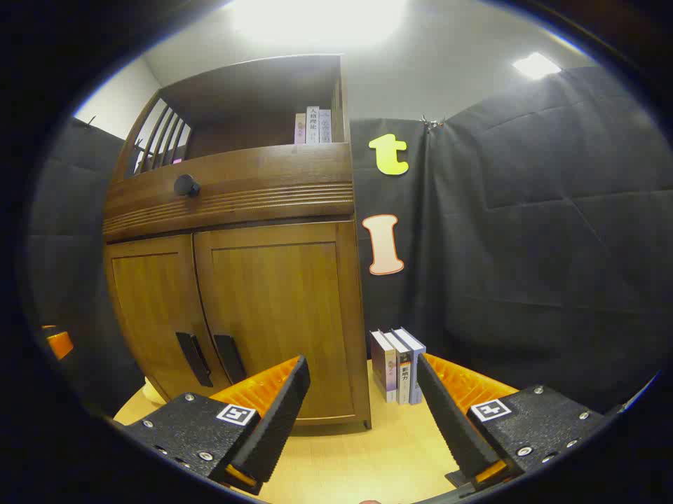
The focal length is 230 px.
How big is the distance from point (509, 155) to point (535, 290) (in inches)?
22.05

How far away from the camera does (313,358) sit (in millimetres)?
358

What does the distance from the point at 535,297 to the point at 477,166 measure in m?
0.623

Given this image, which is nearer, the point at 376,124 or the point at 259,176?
the point at 259,176

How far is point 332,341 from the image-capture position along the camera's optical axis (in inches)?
14.11

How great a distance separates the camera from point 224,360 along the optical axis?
1.087ft

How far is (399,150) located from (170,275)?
123.2 centimetres

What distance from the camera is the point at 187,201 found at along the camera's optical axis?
30.7 centimetres

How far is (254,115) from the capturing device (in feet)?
2.024

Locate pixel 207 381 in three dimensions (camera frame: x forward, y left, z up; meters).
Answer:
(0.335, 0.282, -0.299)

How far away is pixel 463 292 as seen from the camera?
32.25 inches

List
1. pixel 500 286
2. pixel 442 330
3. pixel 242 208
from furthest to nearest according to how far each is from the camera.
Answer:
1. pixel 442 330
2. pixel 500 286
3. pixel 242 208

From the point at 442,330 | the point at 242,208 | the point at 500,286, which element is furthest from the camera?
the point at 442,330

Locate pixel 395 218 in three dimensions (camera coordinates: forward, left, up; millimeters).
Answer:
(1124, -302, 198)

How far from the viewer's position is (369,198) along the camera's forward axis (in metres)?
1.136

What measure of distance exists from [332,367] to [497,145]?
0.971 m

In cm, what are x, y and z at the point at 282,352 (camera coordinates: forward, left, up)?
(35.1, 9.9, -19.9)

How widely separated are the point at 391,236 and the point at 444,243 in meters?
0.288

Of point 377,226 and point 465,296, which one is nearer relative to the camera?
point 465,296

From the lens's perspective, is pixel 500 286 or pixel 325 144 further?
pixel 500 286

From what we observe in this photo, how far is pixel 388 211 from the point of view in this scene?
1.131 m

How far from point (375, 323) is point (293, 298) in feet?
3.048

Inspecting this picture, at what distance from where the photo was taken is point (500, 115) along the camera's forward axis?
1.762 ft
